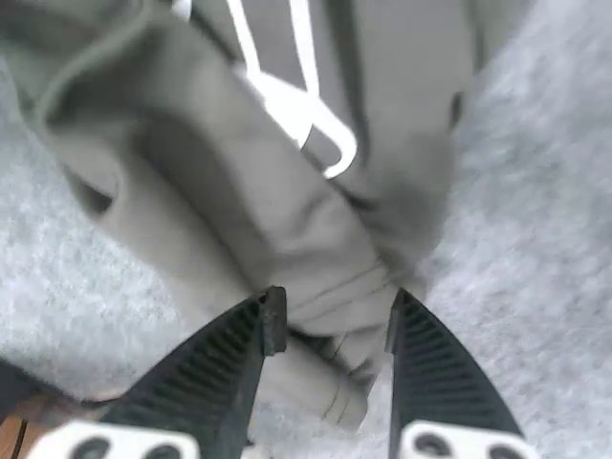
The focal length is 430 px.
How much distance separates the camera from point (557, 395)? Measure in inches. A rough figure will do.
roughly 9 inches
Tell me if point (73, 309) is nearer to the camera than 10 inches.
yes
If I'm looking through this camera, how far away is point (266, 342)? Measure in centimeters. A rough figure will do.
roughly 12 centimeters
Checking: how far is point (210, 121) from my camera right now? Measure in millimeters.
roughly 153 millimeters
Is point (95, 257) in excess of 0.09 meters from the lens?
yes
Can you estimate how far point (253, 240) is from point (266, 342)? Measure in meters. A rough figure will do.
roughly 0.06 meters
